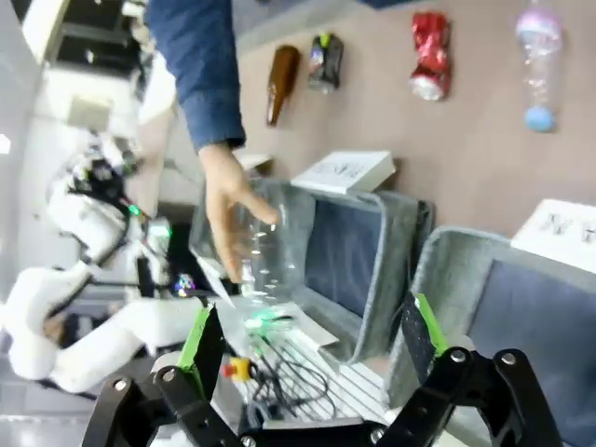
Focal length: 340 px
### Roughly how far is pixel column 561, row 120 from pixel column 135, row 302 in the actual scene?
About 34.7in.

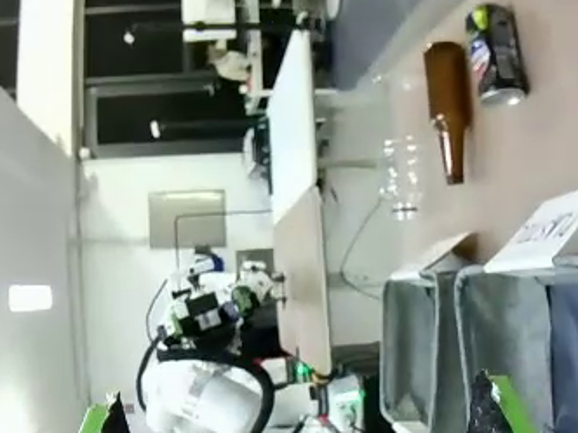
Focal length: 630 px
### Roughly how far is pixel column 120, row 98 from pixel column 26, row 324 in the actual scene?
About 79.4in.

